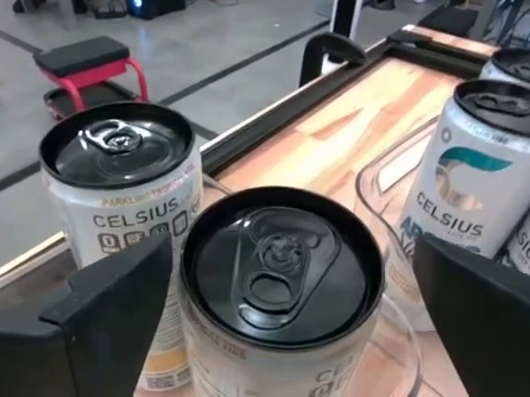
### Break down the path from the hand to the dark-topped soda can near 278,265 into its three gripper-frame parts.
left by 0.5 cm / down by 0.0 cm / back by 0.6 cm

